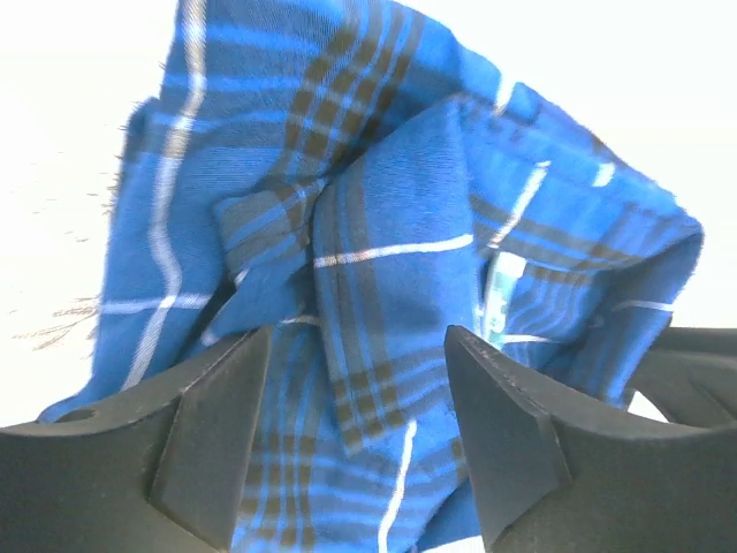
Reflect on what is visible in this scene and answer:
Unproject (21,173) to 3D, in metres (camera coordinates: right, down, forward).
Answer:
(-0.093, -0.030, 0.123)

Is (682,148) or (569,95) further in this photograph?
(682,148)

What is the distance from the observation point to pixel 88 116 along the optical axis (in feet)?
0.41

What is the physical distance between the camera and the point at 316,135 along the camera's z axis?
0.13m

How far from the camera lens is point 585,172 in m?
0.15

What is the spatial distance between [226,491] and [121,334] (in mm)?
56

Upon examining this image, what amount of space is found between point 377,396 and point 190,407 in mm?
86

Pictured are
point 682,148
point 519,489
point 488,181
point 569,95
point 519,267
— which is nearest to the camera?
point 519,489

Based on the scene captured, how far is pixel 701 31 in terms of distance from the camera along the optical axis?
0.22 meters

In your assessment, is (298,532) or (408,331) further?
(298,532)

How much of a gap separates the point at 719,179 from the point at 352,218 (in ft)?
0.92

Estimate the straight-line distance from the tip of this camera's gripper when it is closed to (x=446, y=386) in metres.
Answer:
0.04

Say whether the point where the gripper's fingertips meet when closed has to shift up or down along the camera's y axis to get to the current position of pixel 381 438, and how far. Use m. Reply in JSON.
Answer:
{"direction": "down", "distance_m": 0.041}

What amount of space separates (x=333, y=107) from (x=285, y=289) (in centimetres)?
5.8

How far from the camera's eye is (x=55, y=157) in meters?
0.12

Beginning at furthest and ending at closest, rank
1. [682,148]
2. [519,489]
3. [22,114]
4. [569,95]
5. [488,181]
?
[682,148] > [569,95] > [488,181] > [22,114] > [519,489]

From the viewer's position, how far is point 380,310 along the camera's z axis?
0.484 ft

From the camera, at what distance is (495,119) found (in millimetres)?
134

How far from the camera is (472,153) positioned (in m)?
0.14

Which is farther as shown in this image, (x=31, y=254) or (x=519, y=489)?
(x=31, y=254)

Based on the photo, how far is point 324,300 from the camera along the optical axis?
0.480ft

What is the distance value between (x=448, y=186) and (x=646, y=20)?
0.499 ft

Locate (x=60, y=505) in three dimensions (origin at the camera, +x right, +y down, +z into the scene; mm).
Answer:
(-36, 27, 54)

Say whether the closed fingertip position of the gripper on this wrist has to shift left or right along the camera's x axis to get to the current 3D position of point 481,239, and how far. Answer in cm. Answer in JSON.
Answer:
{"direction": "right", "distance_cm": 4.6}

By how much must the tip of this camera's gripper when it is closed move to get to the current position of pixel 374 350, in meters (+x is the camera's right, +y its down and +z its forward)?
(0.007, 0.006, 0.004)

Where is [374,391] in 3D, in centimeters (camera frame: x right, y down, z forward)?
(0.5, 3.9, 16.0)

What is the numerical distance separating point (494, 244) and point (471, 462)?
81 mm
